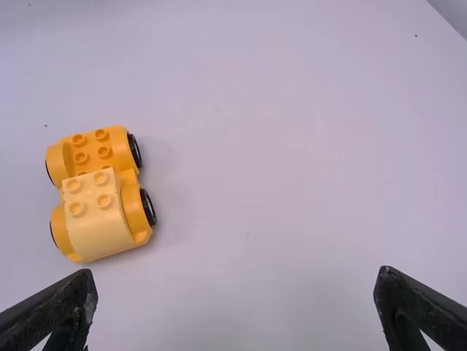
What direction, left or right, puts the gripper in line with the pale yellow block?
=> left
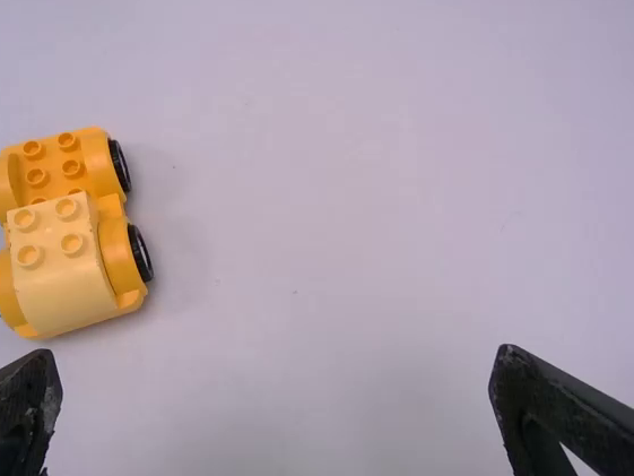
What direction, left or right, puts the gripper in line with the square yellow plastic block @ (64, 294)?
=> left
